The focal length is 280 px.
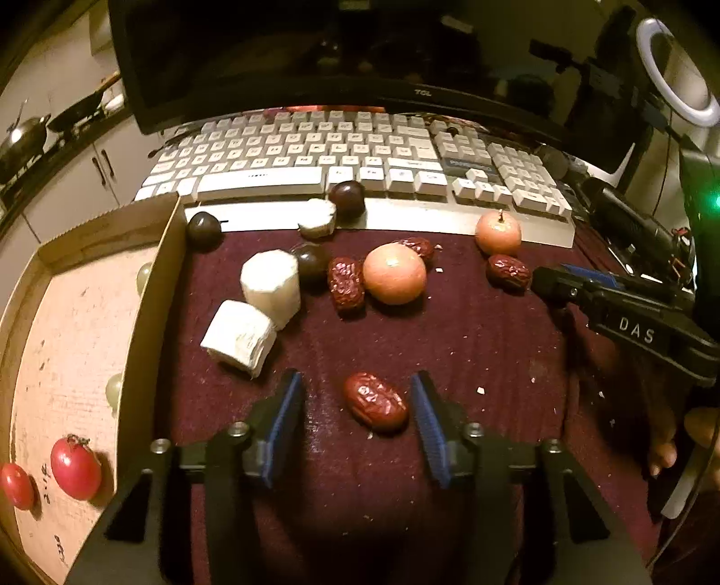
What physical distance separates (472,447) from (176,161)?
12.12 inches

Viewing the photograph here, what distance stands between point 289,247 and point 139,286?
0.103 meters

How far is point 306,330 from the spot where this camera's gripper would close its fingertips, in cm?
3.6

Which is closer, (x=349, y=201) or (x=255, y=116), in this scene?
(x=349, y=201)

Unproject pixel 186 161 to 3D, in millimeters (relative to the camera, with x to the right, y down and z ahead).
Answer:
(-162, -135, 201)

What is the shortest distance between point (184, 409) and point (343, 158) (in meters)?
0.208

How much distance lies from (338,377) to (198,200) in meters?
0.182

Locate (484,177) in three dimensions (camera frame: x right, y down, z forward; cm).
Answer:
(11.2, -11.2, 20.7)

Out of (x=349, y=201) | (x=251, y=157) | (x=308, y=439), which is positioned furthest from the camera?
(x=251, y=157)

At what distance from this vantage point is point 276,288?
0.121 m

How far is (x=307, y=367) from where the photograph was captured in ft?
0.429

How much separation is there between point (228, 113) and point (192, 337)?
26.9cm

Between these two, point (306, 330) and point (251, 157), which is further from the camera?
point (251, 157)

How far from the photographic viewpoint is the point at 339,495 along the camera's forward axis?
0.316ft

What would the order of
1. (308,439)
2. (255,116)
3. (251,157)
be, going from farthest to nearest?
(255,116)
(251,157)
(308,439)

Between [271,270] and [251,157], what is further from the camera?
[251,157]

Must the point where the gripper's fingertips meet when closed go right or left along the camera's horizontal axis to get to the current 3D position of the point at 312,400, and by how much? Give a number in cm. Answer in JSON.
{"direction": "left", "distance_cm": 2.0}

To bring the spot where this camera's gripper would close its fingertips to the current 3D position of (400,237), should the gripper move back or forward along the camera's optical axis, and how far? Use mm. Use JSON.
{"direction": "forward", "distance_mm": 60}

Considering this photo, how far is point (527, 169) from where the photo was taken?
0.231 meters

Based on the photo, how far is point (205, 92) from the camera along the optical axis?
0.691ft

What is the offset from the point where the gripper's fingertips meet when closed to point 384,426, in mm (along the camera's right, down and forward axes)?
(11, 15, -25)

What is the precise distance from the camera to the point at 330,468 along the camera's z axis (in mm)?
103

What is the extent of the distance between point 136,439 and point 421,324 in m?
0.154

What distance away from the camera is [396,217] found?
0.200m

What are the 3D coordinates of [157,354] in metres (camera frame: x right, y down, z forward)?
(-0.106, 0.026, 0.118)

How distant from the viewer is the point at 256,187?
0.188 metres

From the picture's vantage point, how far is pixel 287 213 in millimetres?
196
